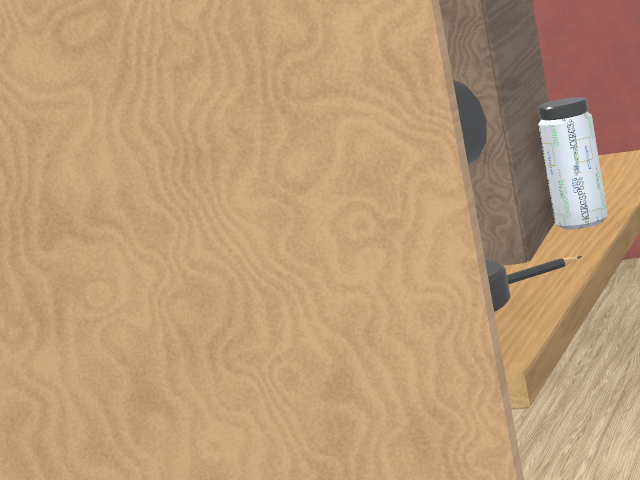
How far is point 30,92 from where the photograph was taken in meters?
1.36

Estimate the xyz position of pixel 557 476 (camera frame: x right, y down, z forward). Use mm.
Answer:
(455, 454, 3232)

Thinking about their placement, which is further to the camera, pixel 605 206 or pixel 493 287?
pixel 605 206

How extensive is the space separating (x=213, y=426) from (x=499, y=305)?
36.4 cm

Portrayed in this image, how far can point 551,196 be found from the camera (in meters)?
1.92

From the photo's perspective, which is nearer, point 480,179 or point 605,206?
point 480,179

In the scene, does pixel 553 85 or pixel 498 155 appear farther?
pixel 553 85

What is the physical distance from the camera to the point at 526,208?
1.81 metres

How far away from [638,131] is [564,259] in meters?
3.07

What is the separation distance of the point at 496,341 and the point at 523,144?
1.914 feet

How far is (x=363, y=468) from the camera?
134.5cm

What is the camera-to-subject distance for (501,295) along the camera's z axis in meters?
1.62

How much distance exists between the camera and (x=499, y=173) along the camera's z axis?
177.7 cm

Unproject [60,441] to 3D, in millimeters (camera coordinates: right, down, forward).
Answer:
(-221, 171, 1433)

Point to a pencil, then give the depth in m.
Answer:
[540, 269], 1.725 m

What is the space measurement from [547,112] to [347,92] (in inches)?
25.84

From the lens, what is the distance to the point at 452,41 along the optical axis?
1.76 meters

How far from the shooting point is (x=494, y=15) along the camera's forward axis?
5.836 feet
